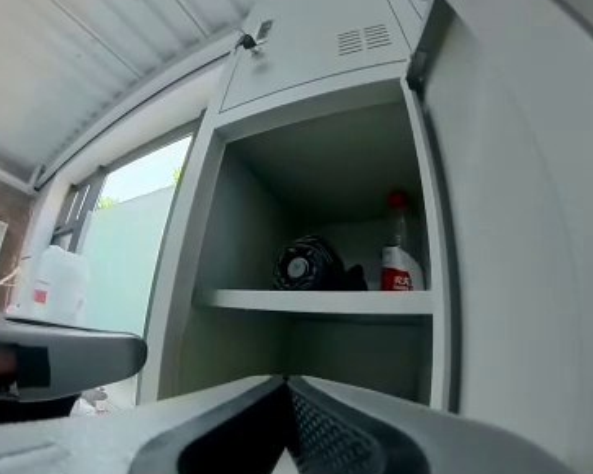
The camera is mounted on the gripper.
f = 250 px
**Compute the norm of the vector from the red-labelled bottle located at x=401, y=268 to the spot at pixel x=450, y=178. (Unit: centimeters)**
about 24.2cm

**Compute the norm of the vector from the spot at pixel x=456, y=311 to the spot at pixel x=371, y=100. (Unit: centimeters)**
about 23.2cm

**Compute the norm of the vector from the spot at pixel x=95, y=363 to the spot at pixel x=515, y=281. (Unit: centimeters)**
about 19.7cm

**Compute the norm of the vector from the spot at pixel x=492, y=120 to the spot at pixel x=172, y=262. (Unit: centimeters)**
about 30.2cm

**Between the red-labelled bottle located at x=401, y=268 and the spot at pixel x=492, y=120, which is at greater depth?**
the red-labelled bottle located at x=401, y=268

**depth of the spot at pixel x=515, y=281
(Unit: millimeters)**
about 95mm

